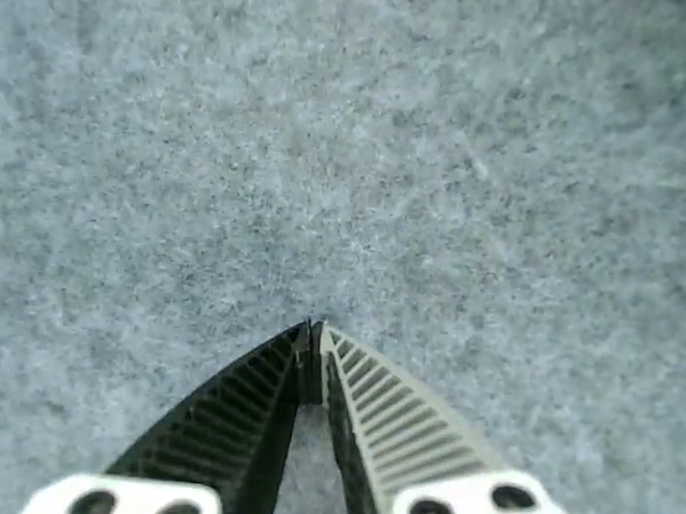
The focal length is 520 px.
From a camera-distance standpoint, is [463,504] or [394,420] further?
[394,420]

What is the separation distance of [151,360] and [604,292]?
0.350 ft

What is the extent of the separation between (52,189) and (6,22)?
41 millimetres

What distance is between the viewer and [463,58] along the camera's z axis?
11.2 centimetres

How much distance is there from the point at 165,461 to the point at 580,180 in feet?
0.322

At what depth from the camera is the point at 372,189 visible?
0.117 m

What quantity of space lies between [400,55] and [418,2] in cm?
1.1

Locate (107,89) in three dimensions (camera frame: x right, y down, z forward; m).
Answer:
(-0.056, -0.039, 0.122)

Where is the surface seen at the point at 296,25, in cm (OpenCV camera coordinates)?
(-1.0, -5.1, 11.5)

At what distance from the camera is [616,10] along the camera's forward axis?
0.355 feet

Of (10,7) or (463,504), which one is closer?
(463,504)

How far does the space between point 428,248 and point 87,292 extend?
0.084 meters

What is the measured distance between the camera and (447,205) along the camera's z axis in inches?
4.57

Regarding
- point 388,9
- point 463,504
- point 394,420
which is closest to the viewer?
point 463,504

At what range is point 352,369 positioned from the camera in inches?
4.18

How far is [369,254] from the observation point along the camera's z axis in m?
0.119

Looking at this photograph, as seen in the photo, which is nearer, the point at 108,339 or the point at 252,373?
the point at 252,373

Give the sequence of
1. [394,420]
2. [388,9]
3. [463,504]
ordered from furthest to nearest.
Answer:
[388,9]
[394,420]
[463,504]

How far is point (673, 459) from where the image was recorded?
11.6cm

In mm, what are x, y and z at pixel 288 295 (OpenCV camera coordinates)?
(-13, 9, 122)

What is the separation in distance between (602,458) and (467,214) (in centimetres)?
6.3

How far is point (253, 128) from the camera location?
11.9 cm

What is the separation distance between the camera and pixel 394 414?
93mm
